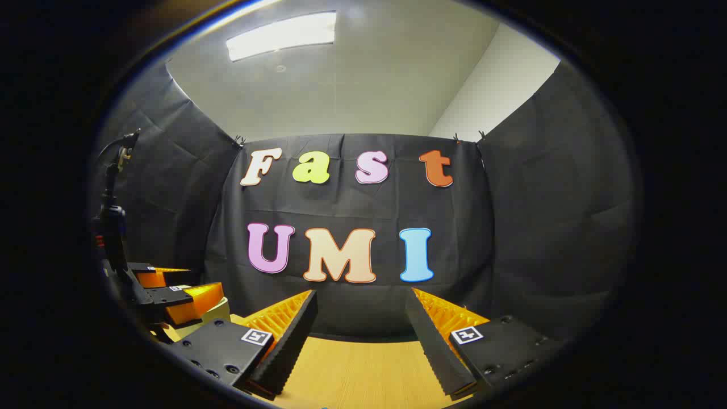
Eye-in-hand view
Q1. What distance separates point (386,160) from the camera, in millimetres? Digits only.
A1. 1038

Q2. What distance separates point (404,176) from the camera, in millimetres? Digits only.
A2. 985

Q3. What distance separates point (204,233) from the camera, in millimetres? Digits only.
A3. 1001

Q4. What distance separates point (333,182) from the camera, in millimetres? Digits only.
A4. 1046

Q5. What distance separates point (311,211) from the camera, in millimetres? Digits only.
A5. 1004

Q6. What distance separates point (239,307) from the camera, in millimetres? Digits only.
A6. 882

